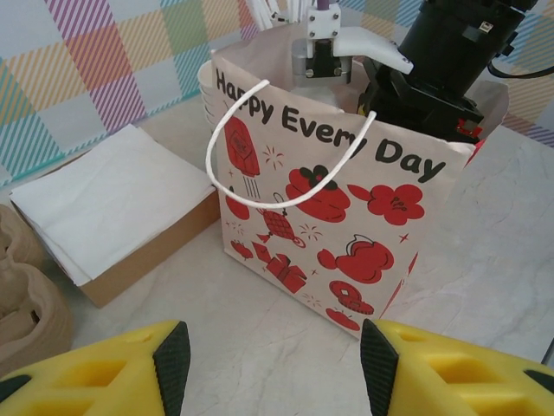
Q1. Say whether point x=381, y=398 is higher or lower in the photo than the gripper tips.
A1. lower

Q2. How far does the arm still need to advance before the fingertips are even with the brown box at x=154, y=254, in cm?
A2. 30.2

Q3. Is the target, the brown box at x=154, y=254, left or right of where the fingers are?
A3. left

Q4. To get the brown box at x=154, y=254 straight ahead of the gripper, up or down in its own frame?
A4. down

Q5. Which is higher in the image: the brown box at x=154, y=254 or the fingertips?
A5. the brown box at x=154, y=254

